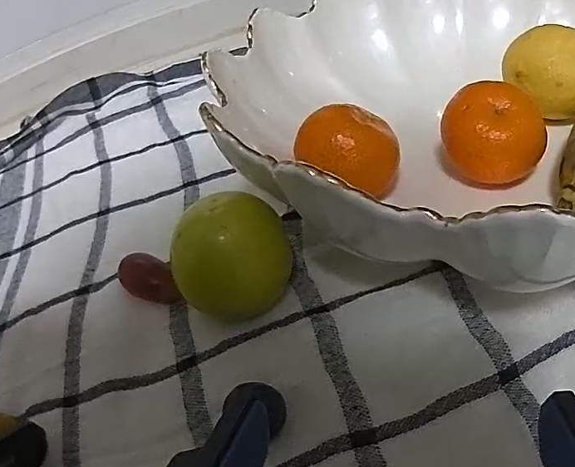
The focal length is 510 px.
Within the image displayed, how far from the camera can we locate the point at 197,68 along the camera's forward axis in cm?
41.6

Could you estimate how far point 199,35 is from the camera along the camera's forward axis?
1.591ft

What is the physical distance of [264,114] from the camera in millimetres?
248

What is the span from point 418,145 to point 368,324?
11.3cm

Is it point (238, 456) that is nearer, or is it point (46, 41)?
point (238, 456)

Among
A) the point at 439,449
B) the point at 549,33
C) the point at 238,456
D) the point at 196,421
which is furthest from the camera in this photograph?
the point at 549,33

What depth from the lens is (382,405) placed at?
15.9cm

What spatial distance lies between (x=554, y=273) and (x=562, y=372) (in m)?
0.043

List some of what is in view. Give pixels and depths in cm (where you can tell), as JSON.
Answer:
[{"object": "white scalloped bowl", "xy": [437, 35], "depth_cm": 31.5}, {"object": "lemon", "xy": [555, 70], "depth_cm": 22.3}, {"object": "blueberry", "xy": [275, 409]}]

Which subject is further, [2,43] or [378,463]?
[2,43]

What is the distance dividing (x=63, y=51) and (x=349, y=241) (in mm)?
418

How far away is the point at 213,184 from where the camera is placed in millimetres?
281

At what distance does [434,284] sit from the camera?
194mm

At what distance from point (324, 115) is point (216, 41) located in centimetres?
32.0

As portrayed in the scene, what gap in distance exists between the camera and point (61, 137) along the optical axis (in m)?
0.385

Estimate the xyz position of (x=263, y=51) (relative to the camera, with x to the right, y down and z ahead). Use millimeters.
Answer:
(-16, -99, 270)

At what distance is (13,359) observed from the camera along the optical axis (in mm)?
212

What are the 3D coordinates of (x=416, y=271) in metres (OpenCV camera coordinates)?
(0.052, 0.015, 0.201)
